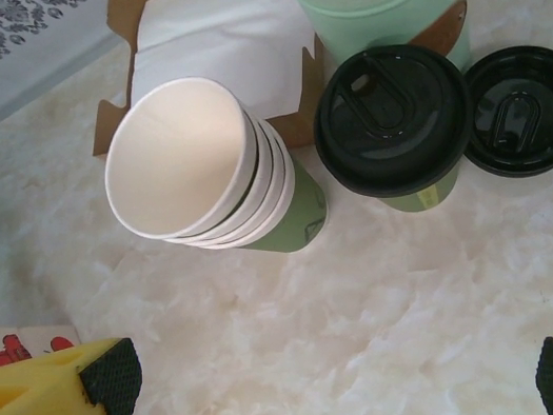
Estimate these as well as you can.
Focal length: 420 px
Prompt: Compared with the takeout coffee, is the loose black lid further right or left in the photo?
Response: right

Prompt: In this image, which way should the gripper move vertically to get closer to the takeout coffee? Answer up or down.
Response: up

